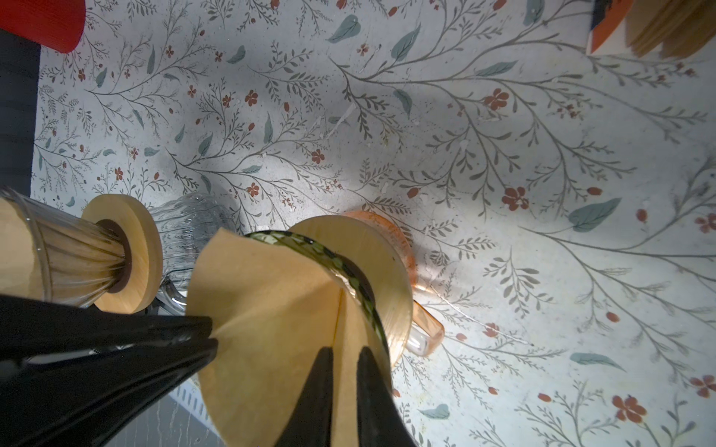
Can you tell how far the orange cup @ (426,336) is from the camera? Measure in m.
0.167 metres
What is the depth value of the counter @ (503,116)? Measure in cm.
20.0 centimetres
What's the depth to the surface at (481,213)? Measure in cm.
21.0 centimetres
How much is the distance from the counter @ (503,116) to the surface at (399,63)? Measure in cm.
9.8 centimetres
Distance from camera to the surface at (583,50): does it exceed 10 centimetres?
yes
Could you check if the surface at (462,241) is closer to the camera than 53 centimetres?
yes
